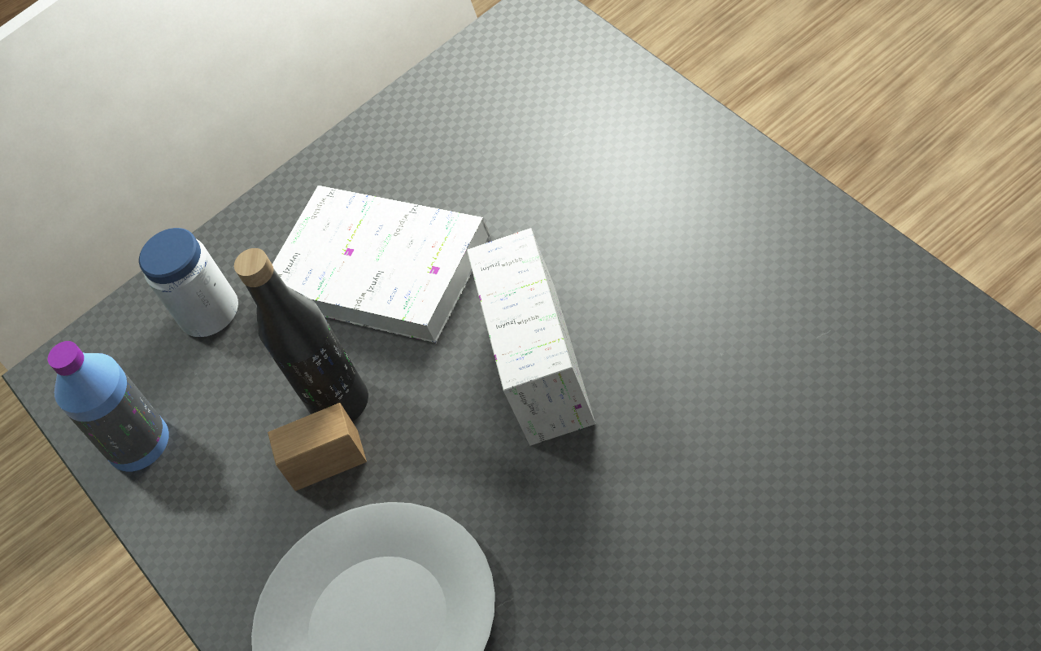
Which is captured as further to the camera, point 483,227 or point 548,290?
point 483,227

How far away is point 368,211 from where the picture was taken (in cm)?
170.7

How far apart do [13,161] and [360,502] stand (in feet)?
2.194

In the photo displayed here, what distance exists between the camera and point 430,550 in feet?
4.870

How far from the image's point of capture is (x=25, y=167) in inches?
75.65

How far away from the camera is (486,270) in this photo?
1.537 metres

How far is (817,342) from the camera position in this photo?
1518 millimetres

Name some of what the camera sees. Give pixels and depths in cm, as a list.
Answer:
- block (316, 447): 152.8 cm
- bottle (301, 339): 148.8 cm

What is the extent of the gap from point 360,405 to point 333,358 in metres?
0.081

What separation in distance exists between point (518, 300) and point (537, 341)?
0.168ft

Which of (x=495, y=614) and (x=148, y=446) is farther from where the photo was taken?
(x=148, y=446)

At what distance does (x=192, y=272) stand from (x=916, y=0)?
1446mm

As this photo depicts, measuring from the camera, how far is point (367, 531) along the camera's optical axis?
4.951 feet

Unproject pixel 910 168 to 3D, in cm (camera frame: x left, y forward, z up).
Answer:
(-57.5, 243.6, 23.2)

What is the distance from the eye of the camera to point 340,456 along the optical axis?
1548mm

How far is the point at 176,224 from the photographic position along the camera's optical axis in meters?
2.112

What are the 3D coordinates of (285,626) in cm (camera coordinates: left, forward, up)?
(21.0, 147.6, -26.8)

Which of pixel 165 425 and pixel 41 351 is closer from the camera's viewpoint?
pixel 165 425
